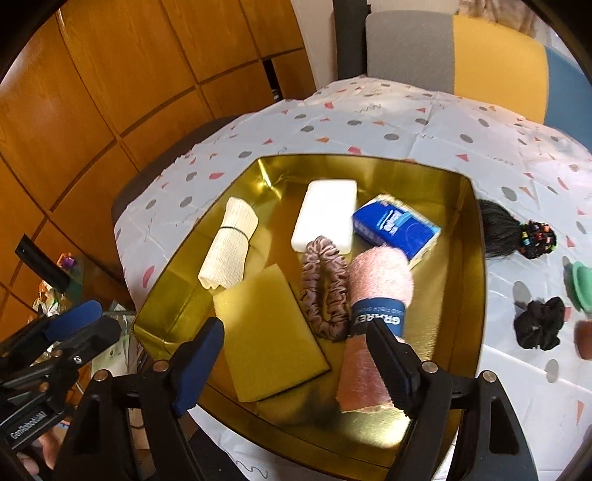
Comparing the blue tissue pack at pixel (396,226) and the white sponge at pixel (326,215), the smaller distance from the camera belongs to the blue tissue pack.
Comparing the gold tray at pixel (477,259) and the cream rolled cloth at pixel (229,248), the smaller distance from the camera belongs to the gold tray.
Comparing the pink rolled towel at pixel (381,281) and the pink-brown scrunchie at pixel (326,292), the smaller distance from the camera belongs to the pink rolled towel.
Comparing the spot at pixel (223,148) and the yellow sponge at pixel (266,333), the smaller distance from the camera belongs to the yellow sponge at pixel (266,333).
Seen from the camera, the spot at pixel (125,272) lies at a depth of 33.8 centimetres.
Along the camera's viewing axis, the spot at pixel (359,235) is 22.6 centimetres out.
